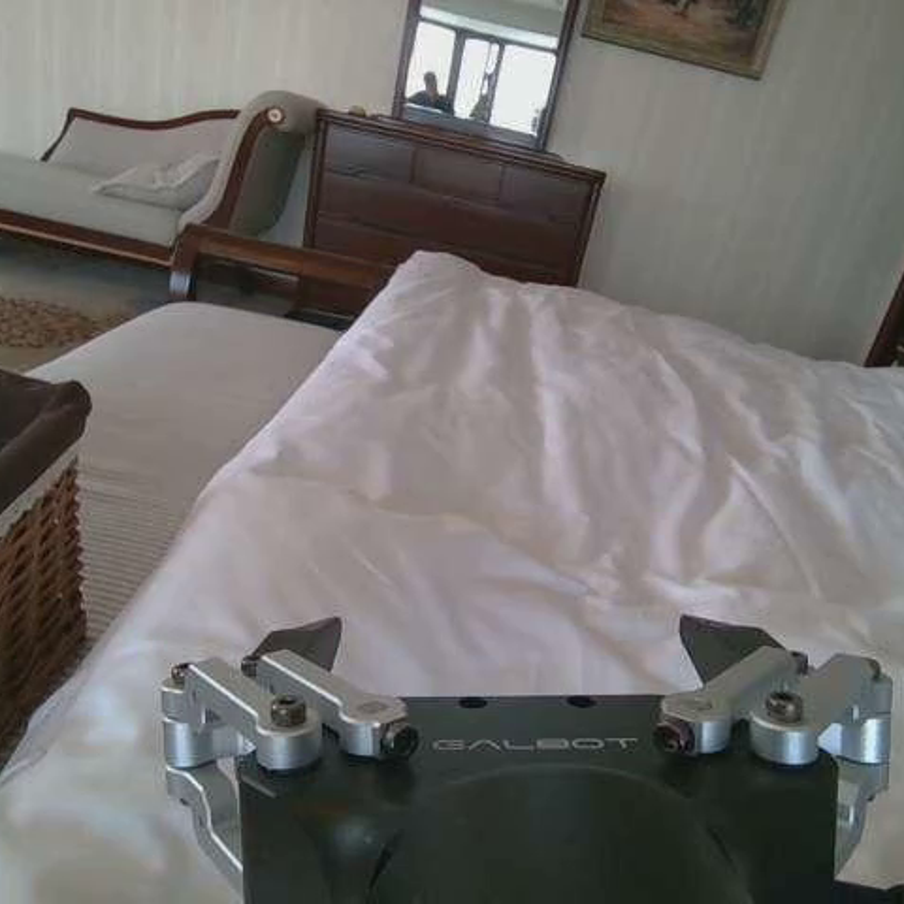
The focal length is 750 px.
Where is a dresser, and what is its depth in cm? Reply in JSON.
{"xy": [400, 189], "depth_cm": 295.8}
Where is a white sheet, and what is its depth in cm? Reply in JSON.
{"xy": [516, 475], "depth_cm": 67.8}
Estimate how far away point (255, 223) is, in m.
3.064
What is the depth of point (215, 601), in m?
0.377
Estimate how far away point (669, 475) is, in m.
0.750
